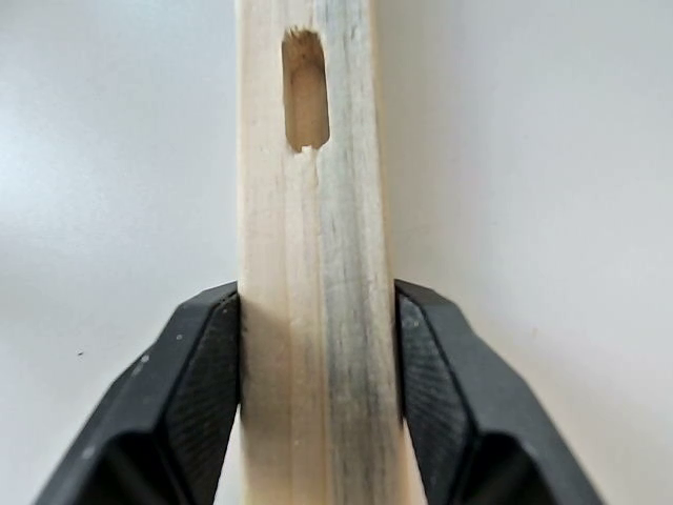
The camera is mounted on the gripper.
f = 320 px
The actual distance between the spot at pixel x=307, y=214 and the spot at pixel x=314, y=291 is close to 2 cm.
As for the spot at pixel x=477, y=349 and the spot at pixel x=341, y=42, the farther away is the spot at pixel x=341, y=42.
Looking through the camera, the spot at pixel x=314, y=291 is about 8 cm away.
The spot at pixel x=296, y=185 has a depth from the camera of 8 cm.
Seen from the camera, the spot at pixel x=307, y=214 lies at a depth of 8 cm.
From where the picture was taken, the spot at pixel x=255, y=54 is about 9 cm away.
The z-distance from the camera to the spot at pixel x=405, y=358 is 8 cm.
